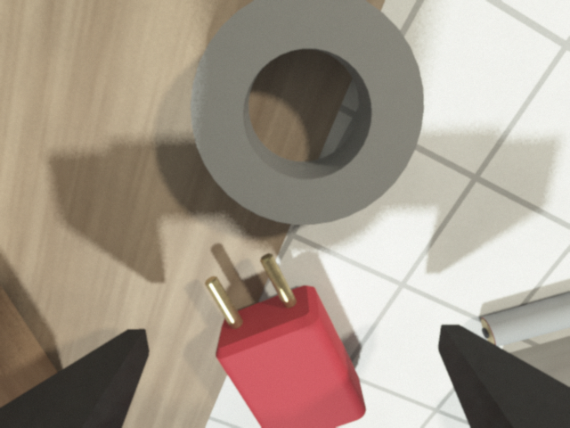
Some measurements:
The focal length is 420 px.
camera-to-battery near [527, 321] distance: 138 millimeters
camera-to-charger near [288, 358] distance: 127 millimeters
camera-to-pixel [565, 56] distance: 117 millimeters
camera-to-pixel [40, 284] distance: 142 millimeters
